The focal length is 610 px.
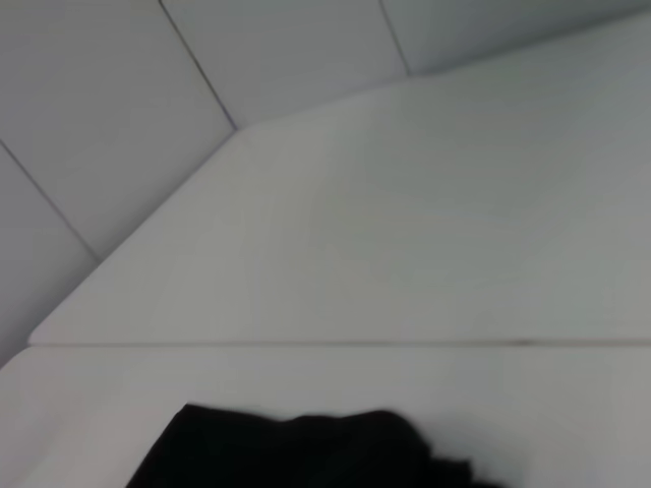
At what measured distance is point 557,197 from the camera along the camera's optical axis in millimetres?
540

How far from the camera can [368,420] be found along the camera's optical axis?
16.35 inches

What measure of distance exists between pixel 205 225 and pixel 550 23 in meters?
0.55

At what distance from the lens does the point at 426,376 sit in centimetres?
43.5

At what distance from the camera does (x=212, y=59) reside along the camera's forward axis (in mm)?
1124

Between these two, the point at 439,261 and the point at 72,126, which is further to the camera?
the point at 72,126

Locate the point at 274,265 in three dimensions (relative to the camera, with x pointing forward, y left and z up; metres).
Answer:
(0.685, 0.064, -0.023)

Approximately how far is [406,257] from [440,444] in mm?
220

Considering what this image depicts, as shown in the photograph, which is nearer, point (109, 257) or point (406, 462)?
point (406, 462)

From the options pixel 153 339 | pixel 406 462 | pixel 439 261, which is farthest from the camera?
pixel 153 339

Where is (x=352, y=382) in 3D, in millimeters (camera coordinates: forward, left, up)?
(467, -16, -104)

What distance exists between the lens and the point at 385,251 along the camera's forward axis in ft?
1.96

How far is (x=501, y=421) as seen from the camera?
14.81 inches

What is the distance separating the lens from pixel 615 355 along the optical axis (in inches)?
14.84

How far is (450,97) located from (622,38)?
0.718 ft

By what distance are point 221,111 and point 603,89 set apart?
2.411 feet

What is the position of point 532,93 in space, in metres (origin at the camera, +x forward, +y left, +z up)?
(0.743, -0.240, 0.183)

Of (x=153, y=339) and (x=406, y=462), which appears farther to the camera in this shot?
(x=153, y=339)

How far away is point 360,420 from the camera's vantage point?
1.379ft

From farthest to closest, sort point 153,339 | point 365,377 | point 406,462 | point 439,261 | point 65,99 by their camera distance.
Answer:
point 65,99, point 153,339, point 439,261, point 365,377, point 406,462

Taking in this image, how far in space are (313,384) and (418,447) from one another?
0.13 m

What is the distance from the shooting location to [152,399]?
58.0 centimetres

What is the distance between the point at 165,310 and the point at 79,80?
46.5cm
